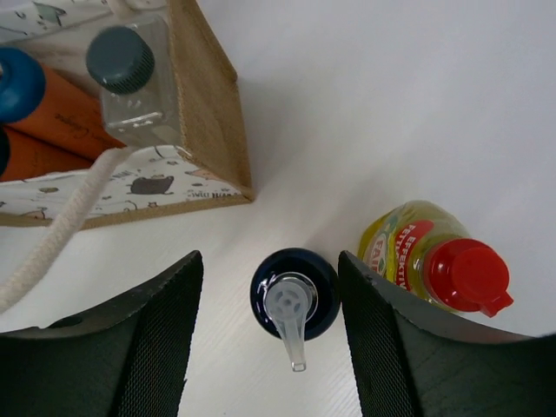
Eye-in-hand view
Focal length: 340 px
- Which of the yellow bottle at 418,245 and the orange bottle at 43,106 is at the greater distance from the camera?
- The orange bottle is deeper.
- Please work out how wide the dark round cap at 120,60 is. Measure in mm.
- That'd be about 36 mm.
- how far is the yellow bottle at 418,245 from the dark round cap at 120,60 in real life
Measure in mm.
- About 183 mm.
